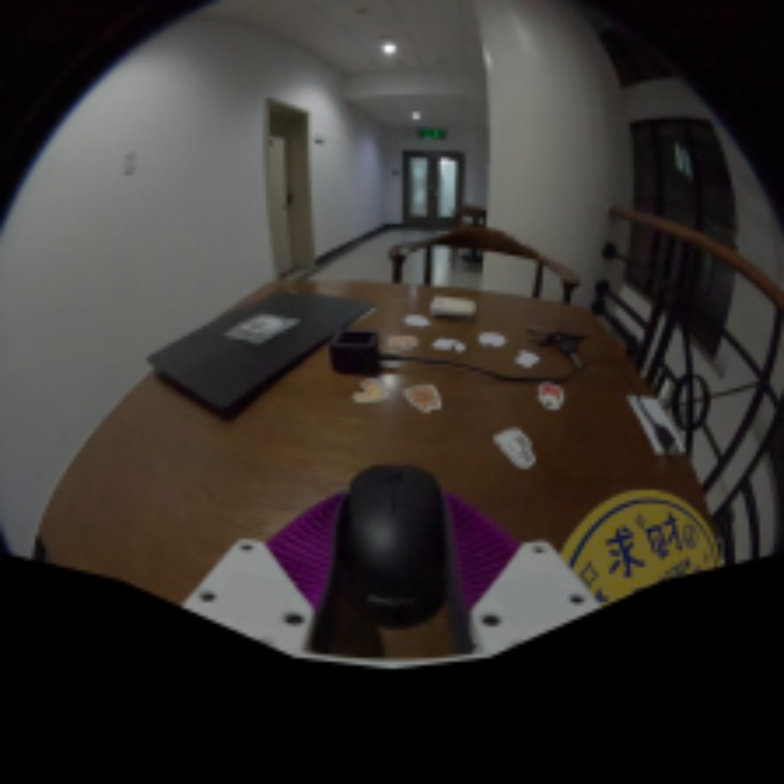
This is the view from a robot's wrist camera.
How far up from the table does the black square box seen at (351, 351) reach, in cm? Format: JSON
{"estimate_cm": 3.0}
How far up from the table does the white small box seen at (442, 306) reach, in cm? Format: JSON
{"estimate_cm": 1.8}
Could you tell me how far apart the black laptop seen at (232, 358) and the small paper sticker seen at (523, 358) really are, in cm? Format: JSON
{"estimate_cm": 36.7}
